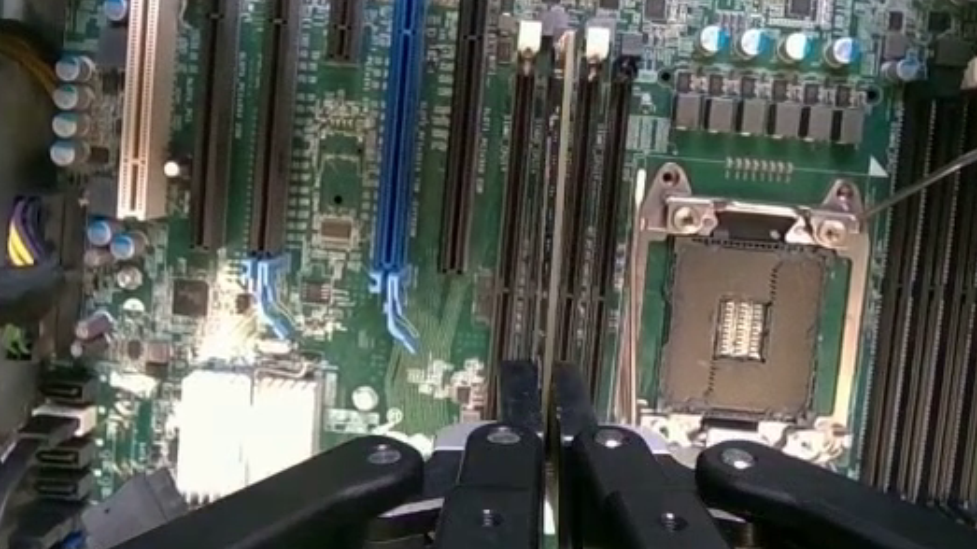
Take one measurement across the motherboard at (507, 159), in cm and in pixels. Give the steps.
Physical size ~ 27.3 cm
Endpoints: (62, 174), (898, 146)
Size in the image = sqrt((898 - 62)**2 + (174 - 146)**2) = 836 px
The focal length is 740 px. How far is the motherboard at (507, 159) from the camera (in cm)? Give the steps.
Depth = focal length * physical size / size in the image = 740 * 27.3 / 836 = 24.2 cm
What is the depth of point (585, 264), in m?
0.237
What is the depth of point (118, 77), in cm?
23.9
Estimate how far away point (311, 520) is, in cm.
8.8
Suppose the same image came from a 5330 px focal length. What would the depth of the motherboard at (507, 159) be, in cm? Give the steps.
Depth = focal length * physical size / size in the image = 5330 * 27.3 / 836 = 174.1 cm
